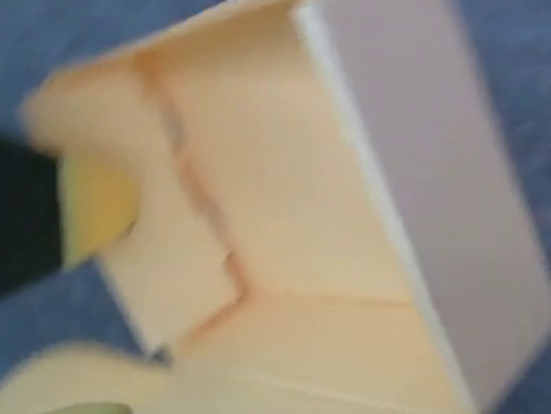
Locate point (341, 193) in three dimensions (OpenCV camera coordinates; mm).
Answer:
(20, -4, 246)

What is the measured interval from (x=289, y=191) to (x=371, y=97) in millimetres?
99

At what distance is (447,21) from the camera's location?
0.592 ft

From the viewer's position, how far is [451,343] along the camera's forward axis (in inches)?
6.92

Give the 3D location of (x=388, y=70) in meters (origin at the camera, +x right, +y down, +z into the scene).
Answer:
(0.024, -0.029, 0.169)

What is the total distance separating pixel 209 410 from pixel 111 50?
32.9 cm

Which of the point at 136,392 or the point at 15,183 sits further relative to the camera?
the point at 136,392

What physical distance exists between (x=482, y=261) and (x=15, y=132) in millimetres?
380

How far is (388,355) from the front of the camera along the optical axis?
0.234 meters

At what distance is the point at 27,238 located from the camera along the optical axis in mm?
256

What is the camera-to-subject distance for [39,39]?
0.562 metres

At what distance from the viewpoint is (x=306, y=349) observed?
259 mm

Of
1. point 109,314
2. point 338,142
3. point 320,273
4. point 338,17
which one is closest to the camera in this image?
point 338,17

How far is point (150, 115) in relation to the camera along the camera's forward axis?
0.913 ft

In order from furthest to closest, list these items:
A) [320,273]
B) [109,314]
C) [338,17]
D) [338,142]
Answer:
[109,314] > [320,273] > [338,142] > [338,17]

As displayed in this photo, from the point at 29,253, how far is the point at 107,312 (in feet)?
0.457

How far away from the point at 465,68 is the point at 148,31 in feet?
1.235

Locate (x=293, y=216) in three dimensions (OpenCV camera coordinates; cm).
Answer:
(0.7, 0.3, 26.8)

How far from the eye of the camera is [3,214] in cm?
25.2

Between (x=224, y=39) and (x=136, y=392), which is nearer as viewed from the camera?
(x=224, y=39)

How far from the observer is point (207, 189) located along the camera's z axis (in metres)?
0.293

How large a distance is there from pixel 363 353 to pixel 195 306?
3.21 inches

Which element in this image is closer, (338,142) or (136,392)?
(338,142)
